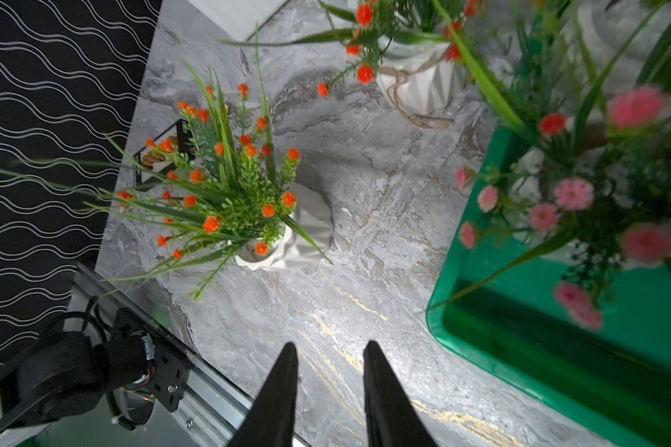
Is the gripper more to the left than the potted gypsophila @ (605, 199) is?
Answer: yes
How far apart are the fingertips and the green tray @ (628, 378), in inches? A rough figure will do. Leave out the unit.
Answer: 9
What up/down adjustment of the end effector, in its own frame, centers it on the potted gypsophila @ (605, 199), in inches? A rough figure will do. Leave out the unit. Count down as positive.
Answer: -2
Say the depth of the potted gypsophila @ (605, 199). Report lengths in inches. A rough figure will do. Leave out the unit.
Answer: 4
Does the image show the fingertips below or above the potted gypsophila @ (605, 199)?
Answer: below
